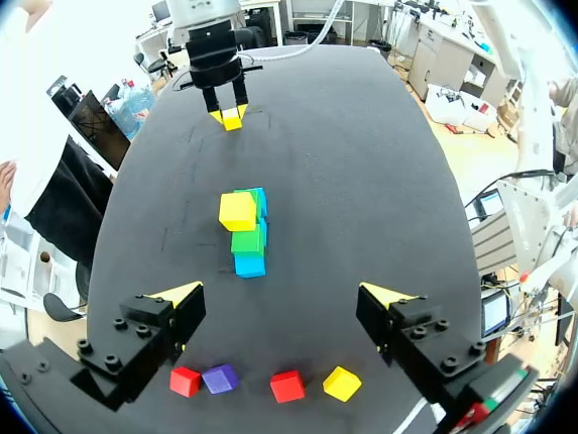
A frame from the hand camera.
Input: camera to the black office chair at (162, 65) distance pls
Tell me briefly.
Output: Measured from the camera, the black office chair at (162, 65) is 157.2cm away.
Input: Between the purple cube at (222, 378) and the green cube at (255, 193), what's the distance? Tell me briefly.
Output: The Euclidean distance from the purple cube at (222, 378) to the green cube at (255, 193) measures 22.5cm.
